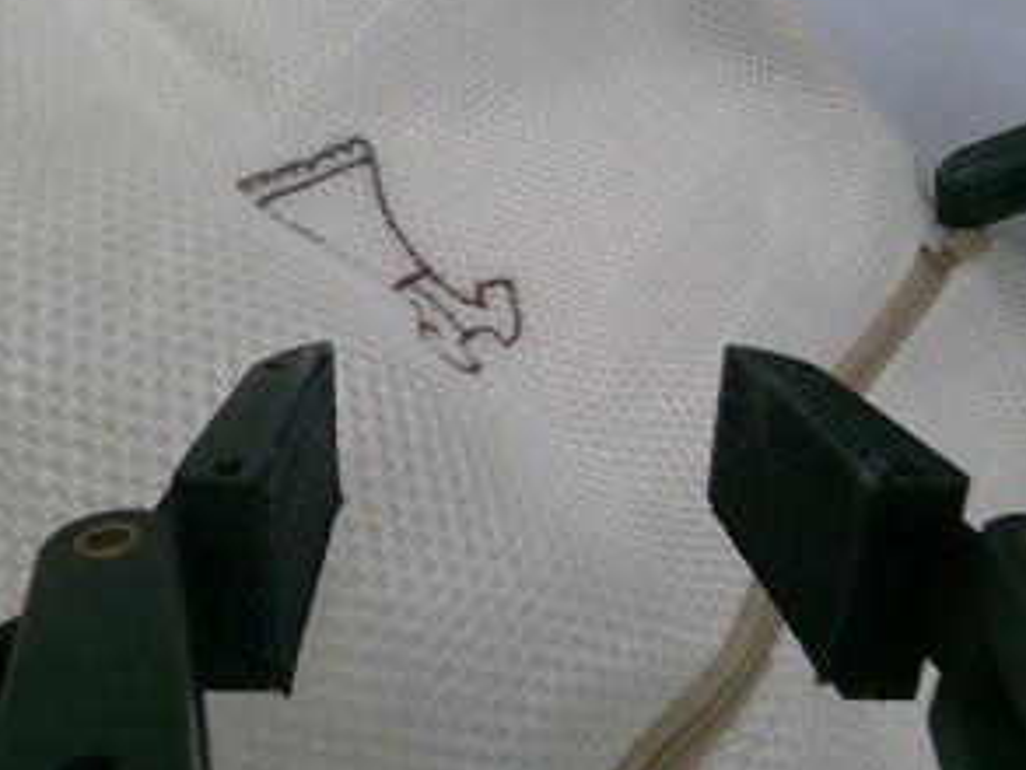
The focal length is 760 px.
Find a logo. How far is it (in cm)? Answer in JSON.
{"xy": [386, 250], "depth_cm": 19.9}
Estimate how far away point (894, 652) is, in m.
0.077
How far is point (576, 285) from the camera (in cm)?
21.4
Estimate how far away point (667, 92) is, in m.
0.256
